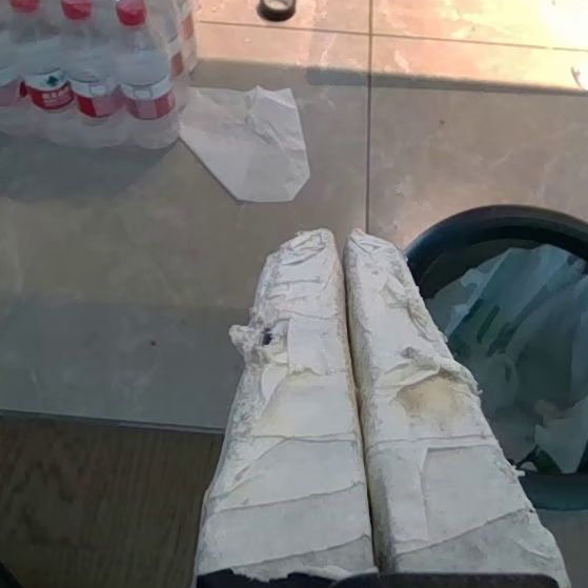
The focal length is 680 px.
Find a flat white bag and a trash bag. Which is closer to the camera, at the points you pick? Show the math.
Flat white bag: at (252, 138), depth ≈ 93.5 cm
Trash bag: at (551, 343), depth ≈ 54.0 cm
Compare the depths: 54.0 < 93.5
Closer: trash bag
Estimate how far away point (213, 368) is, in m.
0.78
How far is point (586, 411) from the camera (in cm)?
48.2
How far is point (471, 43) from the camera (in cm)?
103.1
